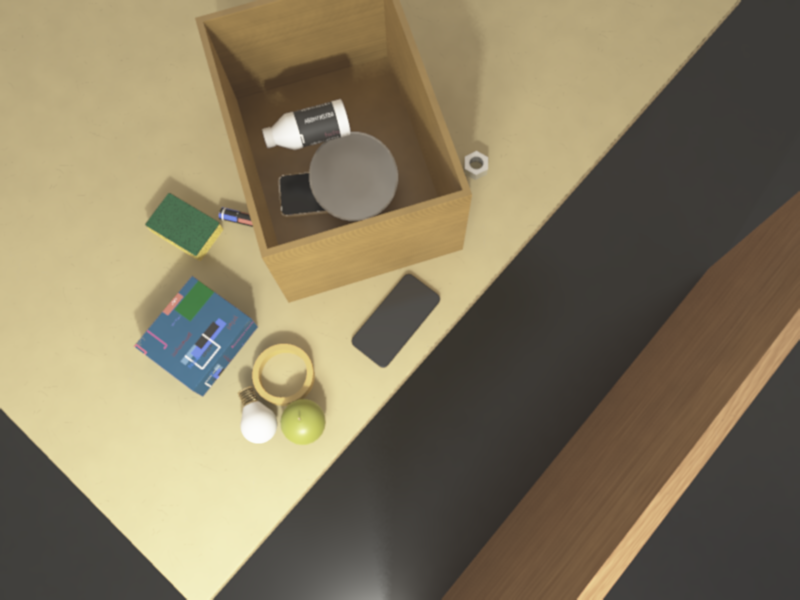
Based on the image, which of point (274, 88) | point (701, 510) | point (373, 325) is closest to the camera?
point (373, 325)

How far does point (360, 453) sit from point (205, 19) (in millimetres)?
1289

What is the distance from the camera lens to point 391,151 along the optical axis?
1291mm

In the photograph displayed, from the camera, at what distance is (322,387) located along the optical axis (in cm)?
118.2

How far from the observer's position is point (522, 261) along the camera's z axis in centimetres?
222.2

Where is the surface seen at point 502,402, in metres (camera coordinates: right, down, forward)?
(0.288, 0.288, 2.107)

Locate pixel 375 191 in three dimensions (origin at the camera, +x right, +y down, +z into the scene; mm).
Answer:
(-41, -182, 1256)

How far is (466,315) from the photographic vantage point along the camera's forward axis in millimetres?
2180

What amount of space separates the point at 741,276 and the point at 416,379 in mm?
939

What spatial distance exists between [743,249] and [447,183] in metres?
1.007

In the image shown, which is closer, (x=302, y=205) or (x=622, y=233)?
(x=302, y=205)

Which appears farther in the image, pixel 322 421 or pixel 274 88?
pixel 274 88

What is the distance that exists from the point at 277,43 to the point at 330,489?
4.111 feet

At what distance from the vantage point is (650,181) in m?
2.285

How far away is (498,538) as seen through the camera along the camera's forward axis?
1845 millimetres

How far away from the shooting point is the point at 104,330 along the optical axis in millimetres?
1216

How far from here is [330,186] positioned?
124.8 centimetres
